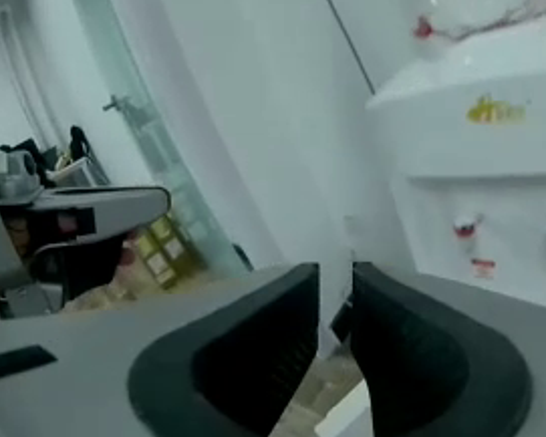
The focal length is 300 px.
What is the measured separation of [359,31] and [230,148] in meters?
0.403

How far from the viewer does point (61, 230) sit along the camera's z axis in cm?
20.7

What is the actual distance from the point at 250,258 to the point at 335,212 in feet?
0.996

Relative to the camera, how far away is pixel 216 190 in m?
0.729

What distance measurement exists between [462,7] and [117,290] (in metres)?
2.303

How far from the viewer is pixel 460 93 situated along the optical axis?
231 millimetres

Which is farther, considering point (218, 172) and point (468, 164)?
point (218, 172)

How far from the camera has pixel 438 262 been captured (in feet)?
1.423

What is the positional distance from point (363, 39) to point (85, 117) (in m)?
3.010

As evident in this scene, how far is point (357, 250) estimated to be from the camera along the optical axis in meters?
1.012

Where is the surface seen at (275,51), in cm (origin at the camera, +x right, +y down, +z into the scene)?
(-0.7, -40.8, 68.0)

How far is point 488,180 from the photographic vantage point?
0.970ft

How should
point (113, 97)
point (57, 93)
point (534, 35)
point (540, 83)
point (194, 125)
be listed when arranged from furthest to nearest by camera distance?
point (57, 93)
point (113, 97)
point (194, 125)
point (534, 35)
point (540, 83)

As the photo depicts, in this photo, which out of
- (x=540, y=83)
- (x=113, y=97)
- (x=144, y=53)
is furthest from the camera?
(x=113, y=97)

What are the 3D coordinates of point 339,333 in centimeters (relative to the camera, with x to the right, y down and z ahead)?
(21.3, 40.0, 106.0)

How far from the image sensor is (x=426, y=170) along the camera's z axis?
12.45 inches

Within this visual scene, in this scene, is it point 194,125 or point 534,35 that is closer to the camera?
point 534,35

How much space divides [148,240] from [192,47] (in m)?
1.352

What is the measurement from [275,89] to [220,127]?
191mm

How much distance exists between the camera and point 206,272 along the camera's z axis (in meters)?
1.830

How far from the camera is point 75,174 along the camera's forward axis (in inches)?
126.19

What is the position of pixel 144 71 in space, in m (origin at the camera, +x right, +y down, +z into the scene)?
(-0.285, -0.290, 0.584)

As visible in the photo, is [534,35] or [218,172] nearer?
[534,35]
